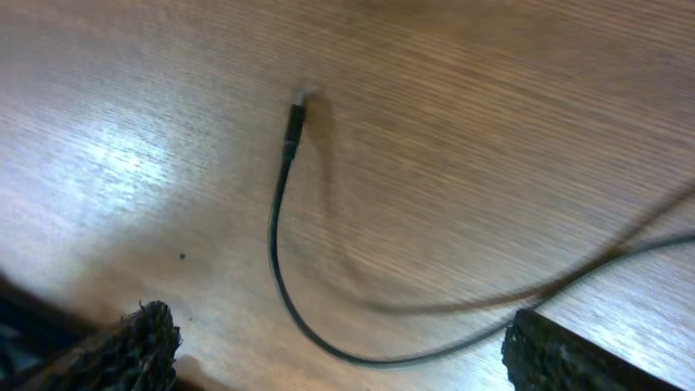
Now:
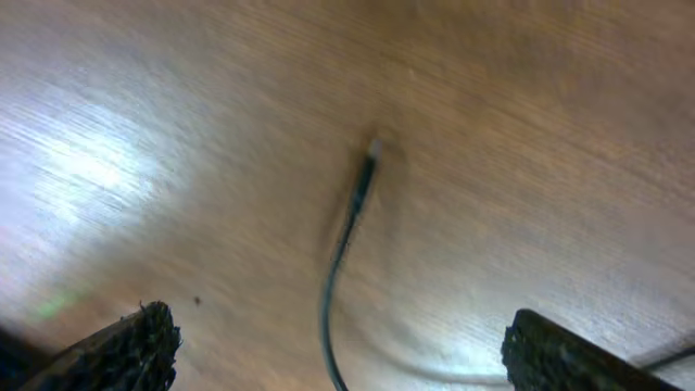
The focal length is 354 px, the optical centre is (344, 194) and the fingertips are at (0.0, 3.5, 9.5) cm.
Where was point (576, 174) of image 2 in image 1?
[478, 102]
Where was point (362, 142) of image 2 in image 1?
[292, 95]
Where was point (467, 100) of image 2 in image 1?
[374, 45]
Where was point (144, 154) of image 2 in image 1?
[127, 131]
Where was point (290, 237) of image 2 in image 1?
[246, 188]
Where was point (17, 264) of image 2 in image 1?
[42, 239]
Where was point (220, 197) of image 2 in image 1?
[188, 160]
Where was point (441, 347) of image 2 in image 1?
[387, 279]
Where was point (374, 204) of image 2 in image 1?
[310, 150]
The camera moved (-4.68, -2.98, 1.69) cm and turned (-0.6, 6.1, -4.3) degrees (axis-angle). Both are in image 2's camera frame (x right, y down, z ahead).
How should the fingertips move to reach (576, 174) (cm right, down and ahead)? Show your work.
Match in image 1: (478, 102)
Lens distortion: small
Corrected for the turn = (478, 102) rotated by (0.6, -6.1, 4.3) degrees = (443, 110)
Parallax in x = 443 - 576 = -133 px
Pixels from centre = 443 - 344 = 99 px
Depth = (focal length * move right - pixels from centre * move ahead) / parallax = (354 * (-4.68) - 99 * 1.69) / (-133) = (-1656.72 - 167.31) / (-133) = -1824.03 / (-133) = 13.7 cm
Right of the camera = (x - centre x) * depth / focal length = (576 - 344) * 13.7 / 354 = 9.0 cm
Down from the camera = (y - centre y) * depth / focal length = (174 - 194) * 13.7 / 354 = -0.8 cm
Offset = (right, down, depth) - fingertips = (9.0, -0.8, 13.7) - (0.0, 3.5, 9.5) = (9.0, -4.3, 4.2) cm
Between the fingers? no
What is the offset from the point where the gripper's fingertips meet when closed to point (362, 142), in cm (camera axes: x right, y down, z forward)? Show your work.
Match in image 1: (292, 95)
Lens distortion: small
Corrected for the turn = (292, 95) rotated by (0.6, -6.1, 4.3) degrees = (261, 84)
Parallax in x = 261 - 362 = -101 px
Pixels from centre = 261 - 344 = -83 px
Depth = (focal length * move right - pixels from centre * move ahead) / parallax = (354 * (-4.68) - (-83) * 1.69) / (-101) = (-1656.72 - (-140.27)) / (-101) = -1516.45 / (-101) = 15.0 cm
Right of the camera = (x - centre x) * depth / focal length = (362 - 344) * 15.0 / 354 = 0.8 cm
Down from the camera = (y - centre y) * depth / focal length = (142 - 194) * 15.0 / 354 = -2.2 cm
Offset = (right, down, depth) - fingertips = (0.8, -2.2, 15.0) - (0.0, 3.5, 9.5) = (0.8, -5.7, 5.5) cm
Between the fingers? no
